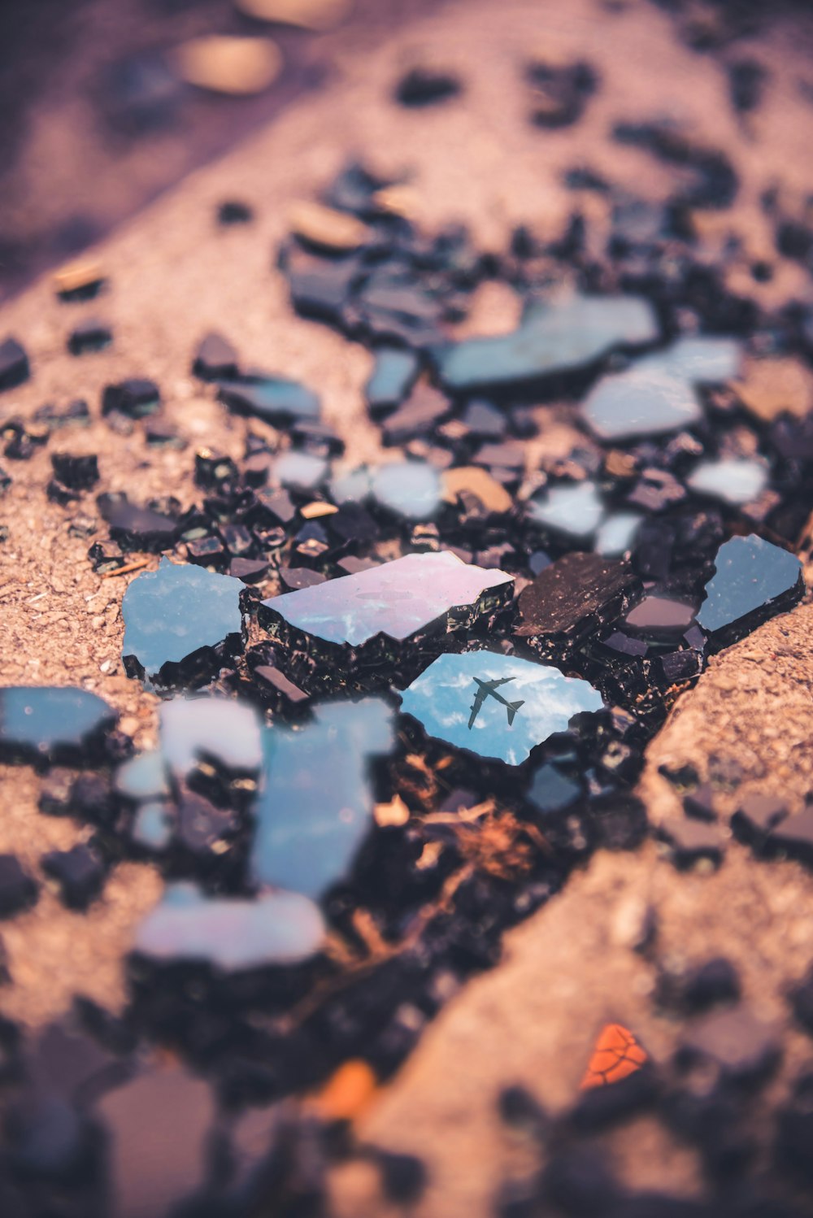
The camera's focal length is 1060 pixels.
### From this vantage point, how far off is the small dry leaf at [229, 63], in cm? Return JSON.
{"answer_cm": 26.3}

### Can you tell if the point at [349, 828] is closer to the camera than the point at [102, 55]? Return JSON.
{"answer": true}

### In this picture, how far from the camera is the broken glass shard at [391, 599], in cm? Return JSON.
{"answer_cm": 13.3}

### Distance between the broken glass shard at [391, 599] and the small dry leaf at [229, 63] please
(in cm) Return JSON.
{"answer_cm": 19.2}

